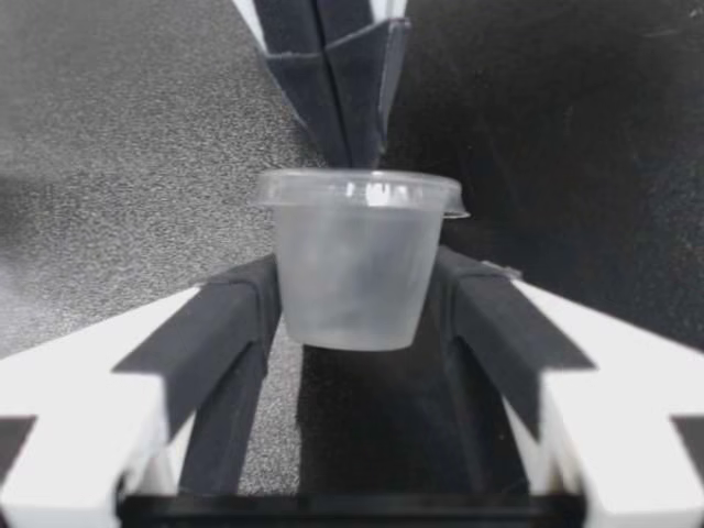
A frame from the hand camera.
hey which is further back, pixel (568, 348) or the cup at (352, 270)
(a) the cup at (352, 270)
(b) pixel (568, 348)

(a) the cup at (352, 270)

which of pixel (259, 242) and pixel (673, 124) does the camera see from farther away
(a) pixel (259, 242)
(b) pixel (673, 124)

(a) pixel (259, 242)

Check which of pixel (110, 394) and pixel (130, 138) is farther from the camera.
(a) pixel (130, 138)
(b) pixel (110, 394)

(a) pixel (130, 138)

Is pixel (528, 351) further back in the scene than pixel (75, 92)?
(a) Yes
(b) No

(b) No

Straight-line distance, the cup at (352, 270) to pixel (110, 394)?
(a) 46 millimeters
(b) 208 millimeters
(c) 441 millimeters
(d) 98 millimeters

(a) 46 millimeters

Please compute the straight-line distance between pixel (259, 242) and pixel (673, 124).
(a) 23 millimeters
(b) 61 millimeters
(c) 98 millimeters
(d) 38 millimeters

(c) 98 millimeters

